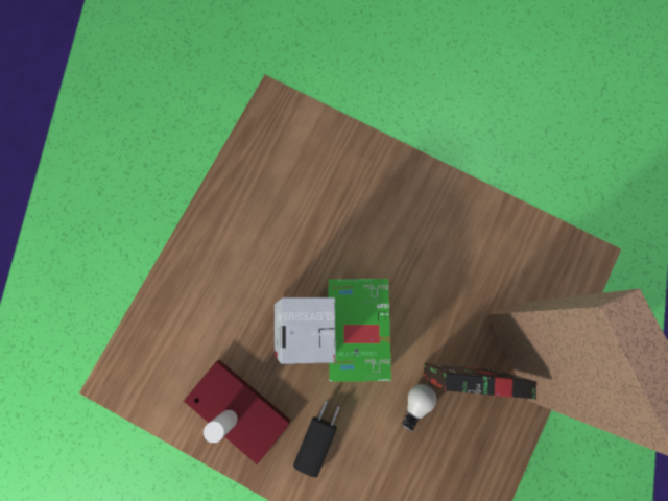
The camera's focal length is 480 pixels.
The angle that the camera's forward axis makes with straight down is 9°.
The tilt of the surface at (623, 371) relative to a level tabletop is 90°.
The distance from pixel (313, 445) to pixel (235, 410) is 3 in.
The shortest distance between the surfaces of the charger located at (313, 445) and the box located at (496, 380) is 3 in.
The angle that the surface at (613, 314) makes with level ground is 0°.
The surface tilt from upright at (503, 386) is 90°.
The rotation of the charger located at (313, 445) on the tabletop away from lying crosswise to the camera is 67°.
